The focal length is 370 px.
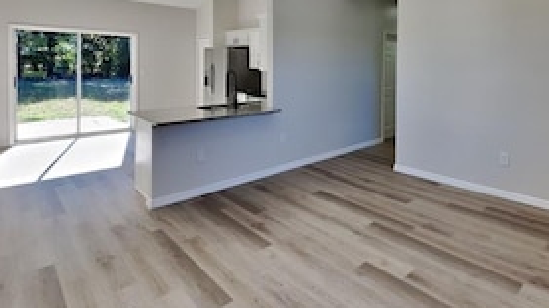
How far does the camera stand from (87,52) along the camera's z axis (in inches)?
268

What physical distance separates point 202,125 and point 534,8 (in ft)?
11.3

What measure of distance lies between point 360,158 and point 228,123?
6.40 ft

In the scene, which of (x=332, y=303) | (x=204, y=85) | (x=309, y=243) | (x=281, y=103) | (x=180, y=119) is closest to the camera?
(x=332, y=303)

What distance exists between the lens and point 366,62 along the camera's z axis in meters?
5.22

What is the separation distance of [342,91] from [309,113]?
0.67 metres

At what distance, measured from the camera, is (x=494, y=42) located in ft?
10.9

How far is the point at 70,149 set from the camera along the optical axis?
6220mm

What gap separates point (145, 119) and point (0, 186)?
1.85 metres

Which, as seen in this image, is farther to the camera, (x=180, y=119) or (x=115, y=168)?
(x=115, y=168)

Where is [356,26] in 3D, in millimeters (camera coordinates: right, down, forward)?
(1229, -1871, 4959)

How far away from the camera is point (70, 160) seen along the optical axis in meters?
5.52

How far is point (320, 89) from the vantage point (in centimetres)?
477

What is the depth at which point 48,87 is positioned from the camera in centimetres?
671

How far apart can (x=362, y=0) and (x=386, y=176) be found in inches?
99.5

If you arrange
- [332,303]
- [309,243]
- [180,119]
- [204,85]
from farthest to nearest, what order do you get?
1. [204,85]
2. [180,119]
3. [309,243]
4. [332,303]

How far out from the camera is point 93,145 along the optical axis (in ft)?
21.3

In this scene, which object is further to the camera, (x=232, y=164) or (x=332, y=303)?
(x=232, y=164)

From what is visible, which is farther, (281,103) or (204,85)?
(204,85)

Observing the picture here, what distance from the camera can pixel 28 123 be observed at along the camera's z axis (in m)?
6.73

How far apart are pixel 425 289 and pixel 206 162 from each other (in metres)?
2.46

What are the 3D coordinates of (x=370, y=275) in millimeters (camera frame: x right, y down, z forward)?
(666, 739, 2529)

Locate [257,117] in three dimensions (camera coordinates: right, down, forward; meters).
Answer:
(-0.12, -0.48, 4.29)
